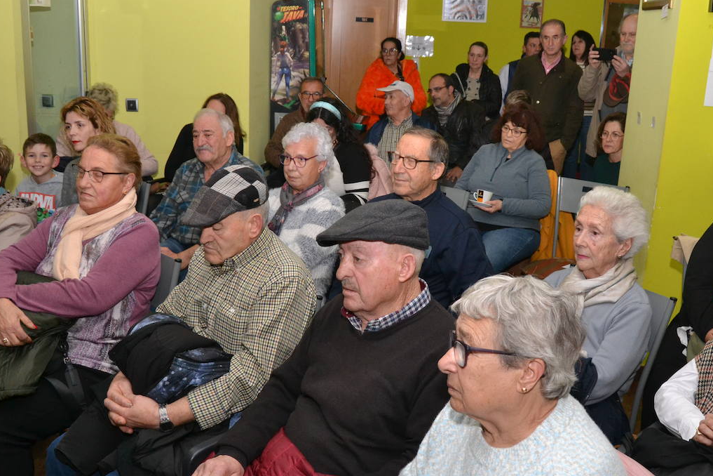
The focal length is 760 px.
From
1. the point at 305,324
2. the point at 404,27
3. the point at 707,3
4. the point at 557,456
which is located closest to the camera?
the point at 557,456

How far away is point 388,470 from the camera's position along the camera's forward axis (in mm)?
1781

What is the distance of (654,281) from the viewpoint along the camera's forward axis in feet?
14.0

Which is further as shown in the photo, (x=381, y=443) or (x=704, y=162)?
(x=704, y=162)

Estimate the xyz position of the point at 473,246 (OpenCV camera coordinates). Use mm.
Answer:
(450, 31, 2927)

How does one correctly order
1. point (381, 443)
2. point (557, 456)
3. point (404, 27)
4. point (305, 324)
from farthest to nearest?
point (404, 27), point (305, 324), point (381, 443), point (557, 456)

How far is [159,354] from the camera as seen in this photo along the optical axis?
7.17ft

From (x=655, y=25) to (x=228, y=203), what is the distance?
10.1 feet

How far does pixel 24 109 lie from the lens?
5.01 metres

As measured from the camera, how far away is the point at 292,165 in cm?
328

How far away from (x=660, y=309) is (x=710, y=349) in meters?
0.31

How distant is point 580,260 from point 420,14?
714 cm

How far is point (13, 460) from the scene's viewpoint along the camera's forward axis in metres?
2.46

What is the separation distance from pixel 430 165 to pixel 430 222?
292mm

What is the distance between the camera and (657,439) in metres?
2.12

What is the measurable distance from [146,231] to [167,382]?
2.26 ft

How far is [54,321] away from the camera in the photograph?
254 cm

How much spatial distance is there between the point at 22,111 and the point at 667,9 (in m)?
3.98

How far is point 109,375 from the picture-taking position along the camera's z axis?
8.43ft

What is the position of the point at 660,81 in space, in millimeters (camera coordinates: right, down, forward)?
(1667, -860, 4170)

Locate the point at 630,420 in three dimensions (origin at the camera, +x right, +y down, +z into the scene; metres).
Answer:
(0.92, 0.61, 2.55)

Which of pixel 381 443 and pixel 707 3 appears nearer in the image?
pixel 381 443

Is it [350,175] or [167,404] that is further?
[350,175]
